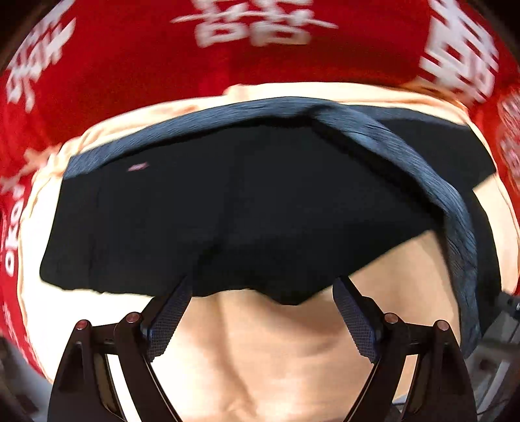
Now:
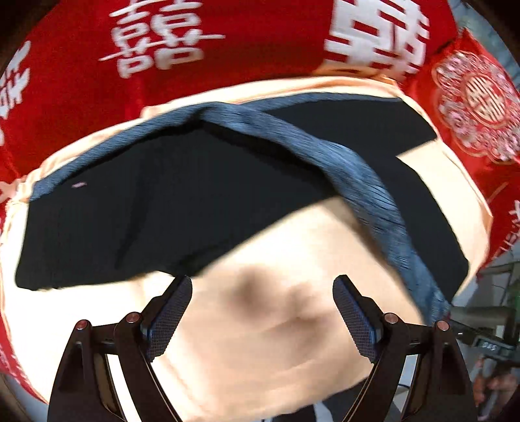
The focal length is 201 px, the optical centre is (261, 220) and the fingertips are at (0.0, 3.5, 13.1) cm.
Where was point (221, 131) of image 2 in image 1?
[333, 135]
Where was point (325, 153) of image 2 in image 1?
[448, 197]
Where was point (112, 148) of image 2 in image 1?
[192, 128]
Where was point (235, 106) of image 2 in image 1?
[360, 116]
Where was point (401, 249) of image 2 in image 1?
[469, 289]
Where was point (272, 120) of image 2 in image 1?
[404, 147]
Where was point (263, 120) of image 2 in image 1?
[395, 143]
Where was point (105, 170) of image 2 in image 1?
[177, 154]
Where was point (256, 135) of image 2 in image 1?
[383, 155]
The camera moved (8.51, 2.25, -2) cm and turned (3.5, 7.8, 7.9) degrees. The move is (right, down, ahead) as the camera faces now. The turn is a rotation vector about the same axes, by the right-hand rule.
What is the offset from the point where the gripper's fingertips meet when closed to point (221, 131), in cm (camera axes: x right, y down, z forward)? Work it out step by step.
Match in image 1: (333, 135)
Lens distortion: too large to triangulate
Depth by eye ≈ 22.0 cm
Right of the camera ≈ -4.8 cm
Down from the camera ≈ -10.6 cm
From the fingertips = (right, down, depth) - fingertips = (-4.8, -10.6, 22.0) - (0.0, 3.5, 13.1) = (-4.8, -14.1, 8.9) cm
Between the fingers? no
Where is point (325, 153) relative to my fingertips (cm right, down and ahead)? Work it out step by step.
Match in image 1: (448, 197)
Lens distortion: too large to triangulate
Depth by eye ≈ 17.7 cm
Right of the camera ≈ 6.0 cm
Down from the camera ≈ -6.4 cm
From the fingertips = (right, down, depth) - fingertips = (6.0, -6.4, 17.7) - (0.0, 3.5, 13.1) = (6.0, -9.9, 4.6) cm
Between the fingers? no
